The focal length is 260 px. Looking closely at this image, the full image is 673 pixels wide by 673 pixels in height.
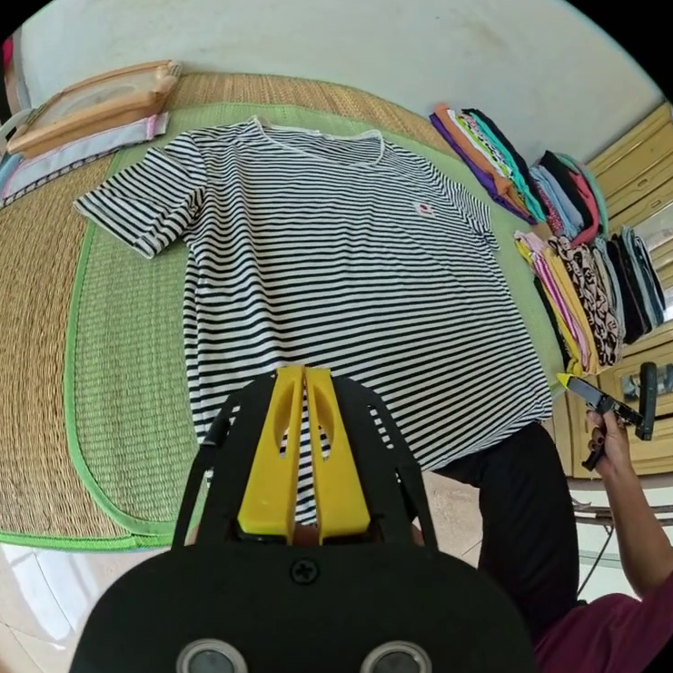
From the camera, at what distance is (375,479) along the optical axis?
0.069 meters

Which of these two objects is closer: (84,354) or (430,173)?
(84,354)

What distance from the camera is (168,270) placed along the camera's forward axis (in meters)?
0.303

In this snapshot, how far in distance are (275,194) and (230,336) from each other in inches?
11.27

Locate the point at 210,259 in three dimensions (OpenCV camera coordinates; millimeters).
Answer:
(-167, -110, 314)

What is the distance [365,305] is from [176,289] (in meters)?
0.275

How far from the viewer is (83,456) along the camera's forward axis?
6.91 inches

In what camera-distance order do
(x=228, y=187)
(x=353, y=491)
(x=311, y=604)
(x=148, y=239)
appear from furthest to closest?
(x=228, y=187)
(x=148, y=239)
(x=353, y=491)
(x=311, y=604)

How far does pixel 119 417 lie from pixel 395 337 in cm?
39.6

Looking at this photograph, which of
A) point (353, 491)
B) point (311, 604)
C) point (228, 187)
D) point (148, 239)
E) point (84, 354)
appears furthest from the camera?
point (228, 187)

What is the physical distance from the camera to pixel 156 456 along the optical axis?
0.703ft

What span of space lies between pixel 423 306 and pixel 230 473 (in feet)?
1.447

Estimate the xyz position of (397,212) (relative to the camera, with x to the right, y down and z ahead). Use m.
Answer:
(0.137, -0.276, 0.532)

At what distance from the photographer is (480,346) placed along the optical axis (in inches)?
18.82

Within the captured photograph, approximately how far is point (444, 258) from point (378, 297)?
23.4 cm

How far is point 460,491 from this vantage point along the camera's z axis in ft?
3.788

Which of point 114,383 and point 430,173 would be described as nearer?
point 114,383

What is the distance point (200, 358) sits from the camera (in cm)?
26.9

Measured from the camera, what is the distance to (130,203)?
0.305 meters

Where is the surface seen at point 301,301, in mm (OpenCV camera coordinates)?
(-49, -50, 359)

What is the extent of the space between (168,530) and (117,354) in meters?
0.220

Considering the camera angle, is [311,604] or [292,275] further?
[292,275]

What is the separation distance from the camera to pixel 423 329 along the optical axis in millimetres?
429
